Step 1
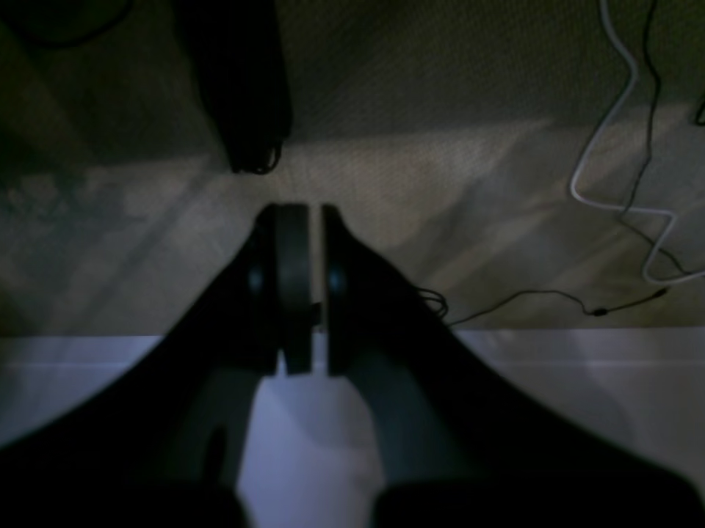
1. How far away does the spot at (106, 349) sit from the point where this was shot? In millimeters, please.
1211 mm.
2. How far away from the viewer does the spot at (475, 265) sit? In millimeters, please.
926 mm.
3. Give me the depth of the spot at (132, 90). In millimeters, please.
567 mm.
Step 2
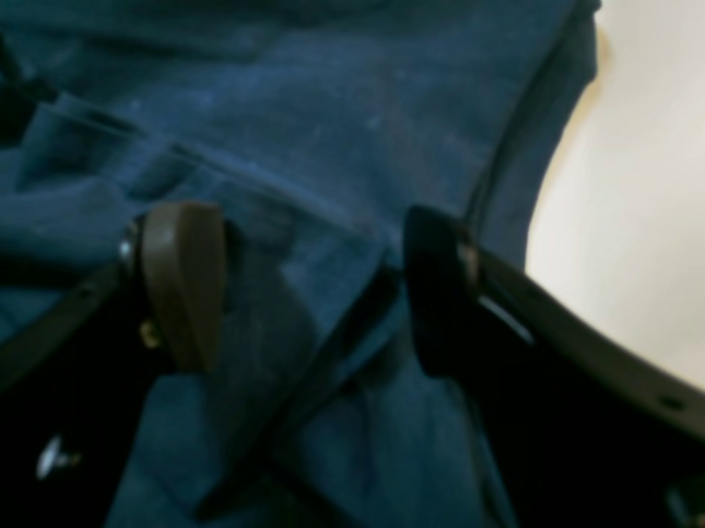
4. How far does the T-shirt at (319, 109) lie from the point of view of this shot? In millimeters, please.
135 mm.
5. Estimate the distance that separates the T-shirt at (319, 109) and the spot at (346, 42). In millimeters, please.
28 mm.
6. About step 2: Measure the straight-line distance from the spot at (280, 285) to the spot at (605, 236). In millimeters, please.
116 mm.
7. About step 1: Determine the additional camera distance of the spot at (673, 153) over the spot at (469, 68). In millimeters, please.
134 mm.
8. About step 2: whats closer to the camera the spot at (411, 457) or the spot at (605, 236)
The spot at (411, 457).
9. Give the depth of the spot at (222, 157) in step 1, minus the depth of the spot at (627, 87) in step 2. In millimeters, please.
511 mm.
